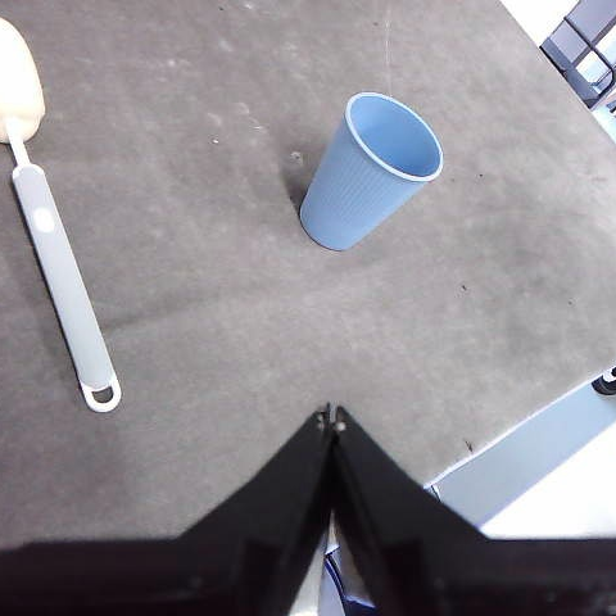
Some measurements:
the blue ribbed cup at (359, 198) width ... 7.3 cm
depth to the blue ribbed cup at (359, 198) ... 44.5 cm
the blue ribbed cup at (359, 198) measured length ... 12.6 cm
